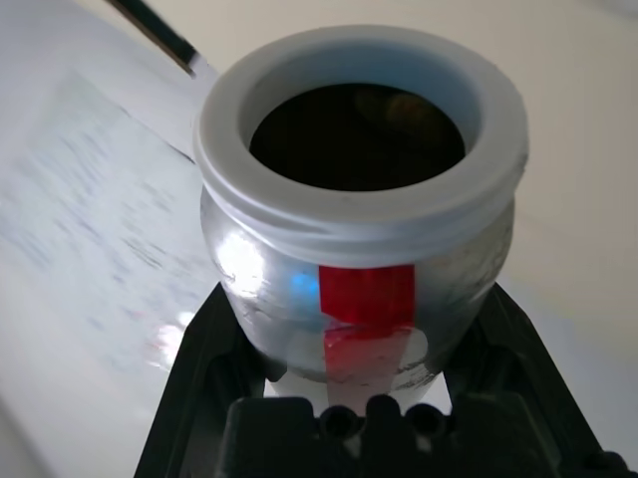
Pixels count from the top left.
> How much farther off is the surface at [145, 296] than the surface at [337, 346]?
approx. 365 millimetres
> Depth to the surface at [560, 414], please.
approx. 66 millimetres
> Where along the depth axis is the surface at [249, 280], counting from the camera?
approx. 63 millimetres
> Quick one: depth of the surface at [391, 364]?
approx. 72 millimetres
